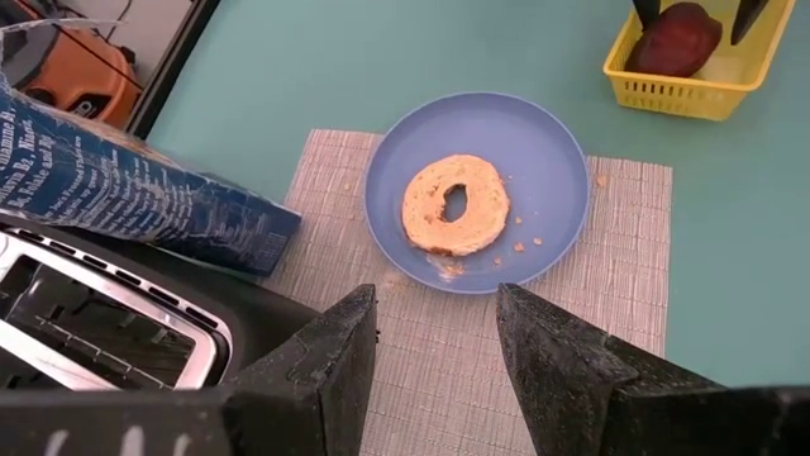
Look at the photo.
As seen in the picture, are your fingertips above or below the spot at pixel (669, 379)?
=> above
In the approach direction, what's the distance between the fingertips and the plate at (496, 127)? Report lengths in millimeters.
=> 308 mm
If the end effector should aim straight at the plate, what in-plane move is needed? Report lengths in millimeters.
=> 74 mm right / 16 mm up
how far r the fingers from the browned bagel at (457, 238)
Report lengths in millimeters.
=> 242 mm
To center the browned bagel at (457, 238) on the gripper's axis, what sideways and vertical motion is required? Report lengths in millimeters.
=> 31 mm right / 69 mm down
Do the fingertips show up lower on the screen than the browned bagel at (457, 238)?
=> yes
